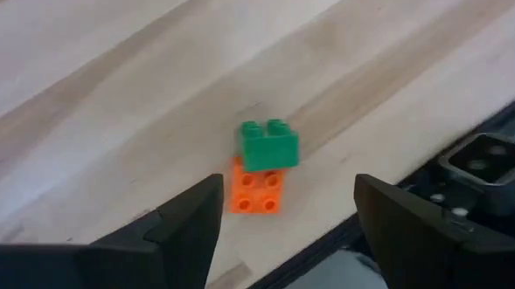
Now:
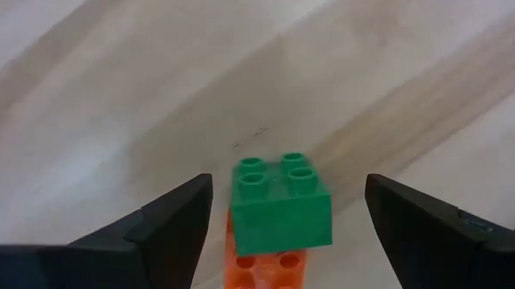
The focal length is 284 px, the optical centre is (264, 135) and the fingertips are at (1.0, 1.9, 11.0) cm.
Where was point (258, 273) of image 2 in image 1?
[254, 189]
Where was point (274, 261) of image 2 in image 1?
[263, 180]
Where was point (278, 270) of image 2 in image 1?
[266, 187]
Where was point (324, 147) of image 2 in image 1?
[294, 115]
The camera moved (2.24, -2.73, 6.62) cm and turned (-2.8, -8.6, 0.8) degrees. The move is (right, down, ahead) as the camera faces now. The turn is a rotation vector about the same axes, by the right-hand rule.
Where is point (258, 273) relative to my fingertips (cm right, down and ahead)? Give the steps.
In image 1: (254, 189)
Lens distortion: small
Corrected for the turn = (254, 189) rotated by (2.8, 8.6, -0.8) degrees = (297, 175)
Disparity in y = 175 - 273 = -98 px
Pixels from centre = 175 - 135 = 40 px
Depth = (focal length × move down - pixels from centre × move ahead) / disparity = (284 × (-2.73) - 40 × 6.62) / (-98) = (-775.32 - 264.8) / (-98) = -1040.12 / (-98) = 10.6 cm
Right of the camera = (x - centre x) × depth / focal length = (258 - 264) × 10.6 / 284 = -0.2 cm
Down from the camera = (y - centre y) × depth / focal length = (273 - 135) × 10.6 / 284 = 5.2 cm
From the fingertips = (right, down, depth) - fingertips = (-0.2, 5.2, 10.6) - (1.0, 1.9, 11.0) = (-1.2, 3.3, -0.4) cm
Between the fingers? no
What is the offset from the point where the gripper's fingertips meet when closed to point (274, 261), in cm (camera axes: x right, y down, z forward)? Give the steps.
In image 1: (263, 180)
Lens distortion: small
Corrected for the turn = (263, 180) rotated by (2.8, 8.6, -0.8) degrees = (306, 166)
Disparity in y = 166 - 261 = -95 px
Pixels from centre = 166 - 135 = 31 px
Depth = (focal length × move down - pixels from centre × move ahead) / disparity = (284 × (-2.73) - 31 × 6.62) / (-95) = (-775.32 - 205.22) / (-95) = -980.54 / (-95) = 10.3 cm
Right of the camera = (x - centre x) × depth / focal length = (274 - 264) × 10.3 / 284 = 0.4 cm
Down from the camera = (y - centre y) × depth / focal length = (261 - 135) × 10.3 / 284 = 4.6 cm
From the fingertips = (right, down, depth) - fingertips = (0.4, 4.6, 10.3) - (1.0, 1.9, 11.0) = (-0.6, 2.7, -0.7) cm
Between the fingers? no
